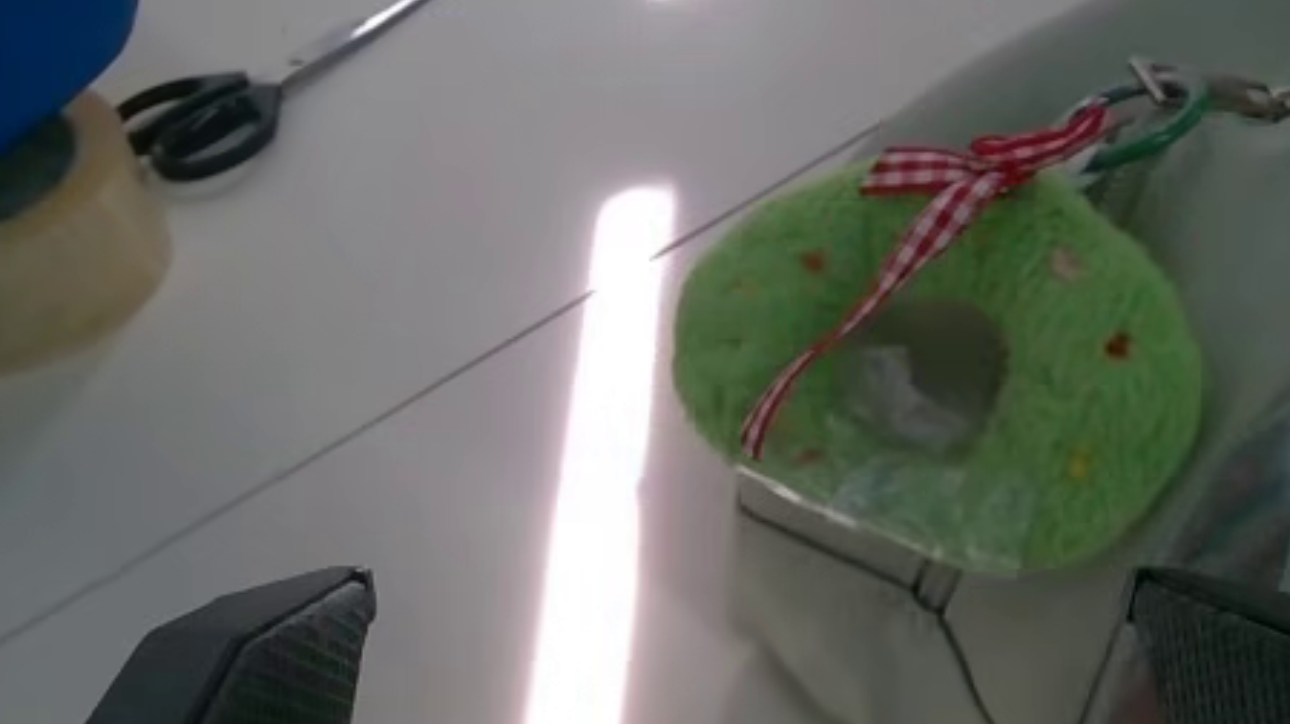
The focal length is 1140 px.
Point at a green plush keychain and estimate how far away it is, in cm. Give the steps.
Pixel: (998, 409)
Opposite edges: (703, 431), (1177, 303)
Span in the image = sqrt((1177 - 703)**2 + (431 - 303)**2) = 491 px
Physical span ~ 6.9 cm
Distance from the camera = focal length * physical span / span in the image = 1140 * 6.9 / 491 = 16.0 cm
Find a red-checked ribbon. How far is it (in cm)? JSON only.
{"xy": [966, 179], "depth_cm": 15.3}
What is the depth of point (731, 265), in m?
0.18
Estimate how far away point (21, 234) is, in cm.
35.2
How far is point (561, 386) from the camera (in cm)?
35.3
